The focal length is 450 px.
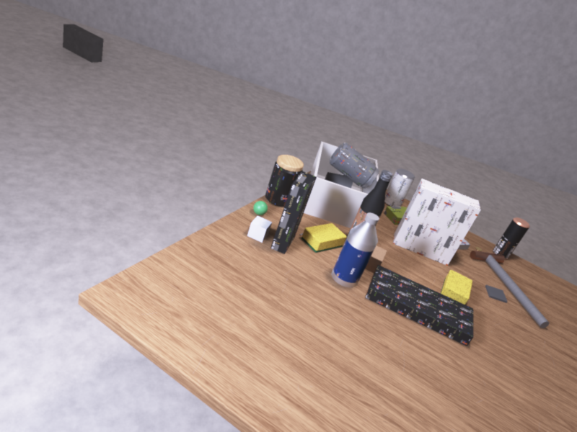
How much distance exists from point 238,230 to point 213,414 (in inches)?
27.02

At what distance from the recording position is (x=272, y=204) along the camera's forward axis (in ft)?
4.378

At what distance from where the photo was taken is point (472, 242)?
1.509 m

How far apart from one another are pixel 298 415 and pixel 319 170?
97.0 centimetres

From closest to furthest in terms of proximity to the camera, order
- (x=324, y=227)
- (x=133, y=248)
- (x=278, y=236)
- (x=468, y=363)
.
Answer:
(x=468, y=363) < (x=278, y=236) < (x=324, y=227) < (x=133, y=248)

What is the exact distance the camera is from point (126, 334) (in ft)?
2.663

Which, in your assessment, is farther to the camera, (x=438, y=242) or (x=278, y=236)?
(x=438, y=242)

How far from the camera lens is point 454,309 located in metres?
1.098

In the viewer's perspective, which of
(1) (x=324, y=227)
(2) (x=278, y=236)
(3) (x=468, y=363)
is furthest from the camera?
(1) (x=324, y=227)

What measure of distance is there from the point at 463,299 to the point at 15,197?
1965mm

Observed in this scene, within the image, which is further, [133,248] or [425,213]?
[133,248]

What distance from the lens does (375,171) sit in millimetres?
1412

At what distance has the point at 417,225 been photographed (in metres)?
1.299

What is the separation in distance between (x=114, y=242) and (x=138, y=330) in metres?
1.323

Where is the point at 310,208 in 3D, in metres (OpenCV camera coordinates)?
(0.065, -0.022, 1.335)

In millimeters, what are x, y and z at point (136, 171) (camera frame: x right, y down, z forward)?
(-868, -258, 2600)

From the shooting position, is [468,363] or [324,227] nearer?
[468,363]

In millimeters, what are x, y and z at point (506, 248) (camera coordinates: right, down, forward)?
(693, 102, 1446)

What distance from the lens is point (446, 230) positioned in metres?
1.282

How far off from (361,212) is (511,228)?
549mm

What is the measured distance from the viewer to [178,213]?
236.6 centimetres

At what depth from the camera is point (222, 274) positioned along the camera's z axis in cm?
100.7

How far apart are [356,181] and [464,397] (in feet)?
2.327
